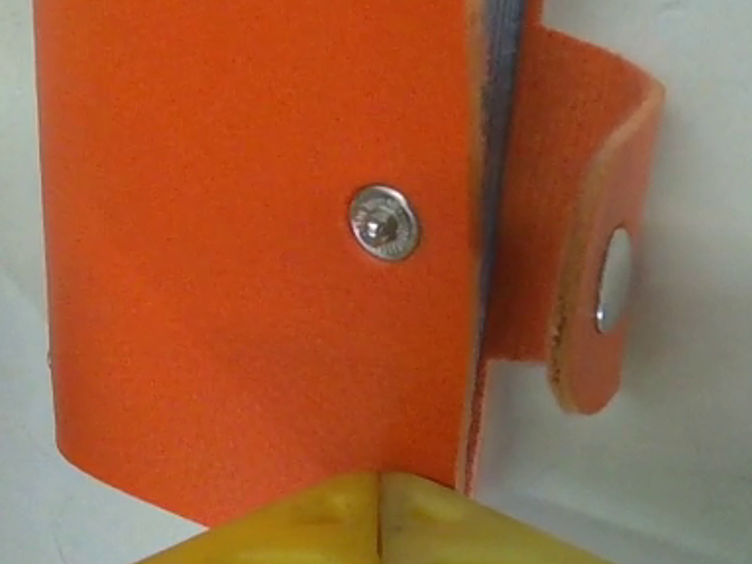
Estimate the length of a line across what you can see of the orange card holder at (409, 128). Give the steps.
Actual size ~ 8.1 cm
Endpoints: (42, 147), (658, 116)
Size in pixels = sqrt((658 - 42)**2 + (147 - 116)**2) = 617 px
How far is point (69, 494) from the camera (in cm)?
15.1
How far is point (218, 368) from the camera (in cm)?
10.1
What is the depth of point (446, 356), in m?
0.087
